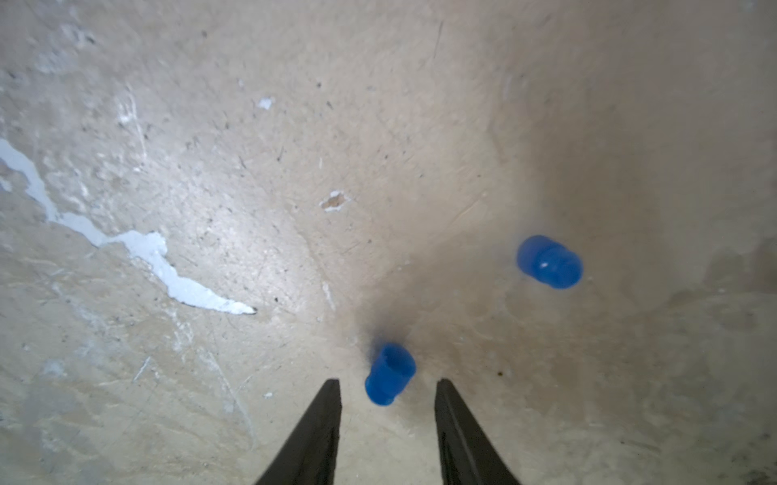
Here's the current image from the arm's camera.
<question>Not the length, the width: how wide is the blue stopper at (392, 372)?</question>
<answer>1.5 centimetres</answer>
